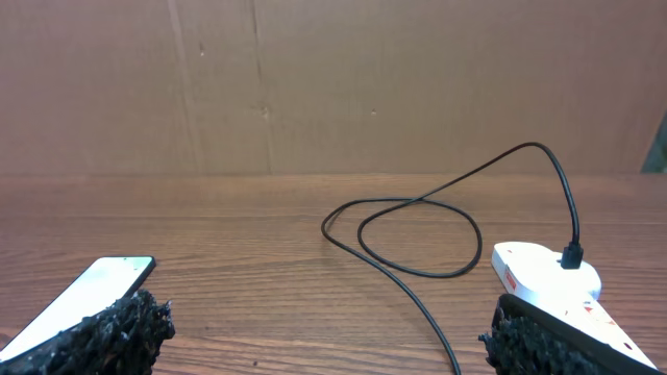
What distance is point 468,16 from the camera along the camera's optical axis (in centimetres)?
51.2

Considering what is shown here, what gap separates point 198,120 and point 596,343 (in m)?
0.65

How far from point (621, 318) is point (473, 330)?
140 millimetres

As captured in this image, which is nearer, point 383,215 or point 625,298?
point 625,298

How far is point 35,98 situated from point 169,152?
10.34 inches

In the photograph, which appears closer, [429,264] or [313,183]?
[429,264]

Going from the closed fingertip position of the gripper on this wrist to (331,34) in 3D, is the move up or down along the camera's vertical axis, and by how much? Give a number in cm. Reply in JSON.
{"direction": "up", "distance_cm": 27.8}

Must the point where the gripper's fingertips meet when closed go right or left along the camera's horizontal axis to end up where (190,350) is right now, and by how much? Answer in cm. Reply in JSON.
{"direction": "left", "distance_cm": 12.4}

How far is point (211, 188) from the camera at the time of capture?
0.60m

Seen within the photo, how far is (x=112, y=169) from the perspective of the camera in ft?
2.23

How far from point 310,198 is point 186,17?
0.36 meters

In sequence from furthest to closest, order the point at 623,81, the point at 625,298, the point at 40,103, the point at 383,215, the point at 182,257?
the point at 40,103 → the point at 623,81 → the point at 383,215 → the point at 182,257 → the point at 625,298

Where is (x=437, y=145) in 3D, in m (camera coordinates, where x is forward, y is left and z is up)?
(0.600, -0.189, 0.073)

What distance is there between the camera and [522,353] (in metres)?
0.08

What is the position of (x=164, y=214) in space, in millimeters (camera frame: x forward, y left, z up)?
(527, 260, -43)

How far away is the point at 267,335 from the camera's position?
31.0 cm

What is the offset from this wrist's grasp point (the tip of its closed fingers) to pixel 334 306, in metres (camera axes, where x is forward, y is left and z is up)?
(0.243, -0.004, -0.085)

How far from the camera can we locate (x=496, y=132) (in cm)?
58.2

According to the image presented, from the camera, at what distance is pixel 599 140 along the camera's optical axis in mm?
572

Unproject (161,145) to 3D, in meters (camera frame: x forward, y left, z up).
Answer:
(0.648, 0.326, 0.079)

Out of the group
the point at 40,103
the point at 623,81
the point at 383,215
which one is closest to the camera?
the point at 383,215

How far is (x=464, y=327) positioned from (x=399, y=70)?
1.324ft

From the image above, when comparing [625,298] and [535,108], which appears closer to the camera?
[625,298]

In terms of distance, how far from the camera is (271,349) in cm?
29.6

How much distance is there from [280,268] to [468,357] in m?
0.21

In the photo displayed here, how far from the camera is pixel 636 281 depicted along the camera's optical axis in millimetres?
350

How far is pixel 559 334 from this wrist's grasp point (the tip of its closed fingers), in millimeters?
54
